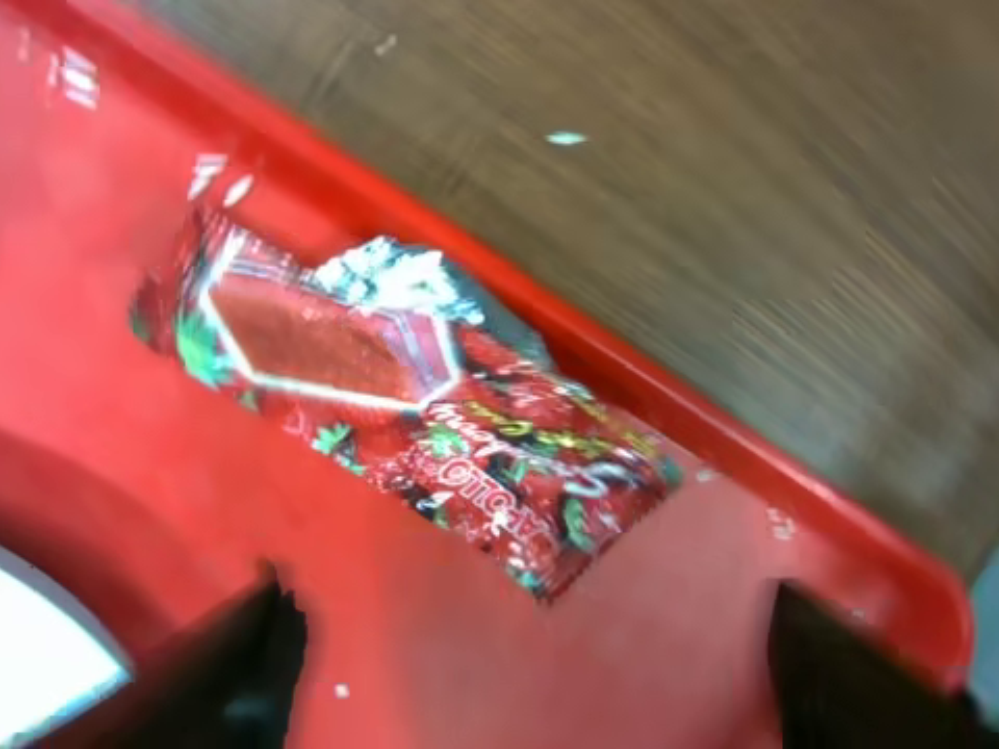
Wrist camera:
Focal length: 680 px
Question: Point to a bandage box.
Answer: I don't see any bandage box in this image.

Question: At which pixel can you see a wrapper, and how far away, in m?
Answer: (x=508, y=483), 0.169 m

